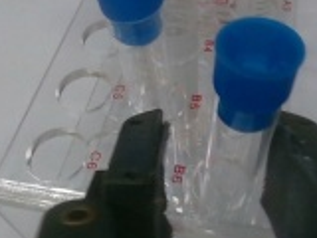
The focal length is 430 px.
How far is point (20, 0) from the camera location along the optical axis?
28.0cm

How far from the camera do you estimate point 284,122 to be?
94mm

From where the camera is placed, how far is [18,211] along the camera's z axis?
0.398 ft

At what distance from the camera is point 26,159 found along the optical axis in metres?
0.122

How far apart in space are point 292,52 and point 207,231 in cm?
3.8

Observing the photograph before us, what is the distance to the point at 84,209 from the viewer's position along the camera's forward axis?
0.073 meters

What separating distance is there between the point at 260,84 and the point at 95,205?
3.5 cm

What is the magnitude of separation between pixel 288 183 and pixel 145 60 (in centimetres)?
5.0

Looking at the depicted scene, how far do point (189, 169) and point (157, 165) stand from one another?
18 millimetres

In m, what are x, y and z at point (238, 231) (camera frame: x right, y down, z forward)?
(0.016, 0.022, 0.084)

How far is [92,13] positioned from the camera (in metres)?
0.159

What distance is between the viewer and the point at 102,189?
77mm

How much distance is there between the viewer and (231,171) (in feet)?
0.298

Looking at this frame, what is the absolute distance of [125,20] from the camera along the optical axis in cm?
9.8

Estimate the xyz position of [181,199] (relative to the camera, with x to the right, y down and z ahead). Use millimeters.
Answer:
(5, 17, 90)

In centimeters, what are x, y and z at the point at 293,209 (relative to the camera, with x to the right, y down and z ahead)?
(2.6, 1.7, 8.2)

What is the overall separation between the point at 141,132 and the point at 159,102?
0.027 m
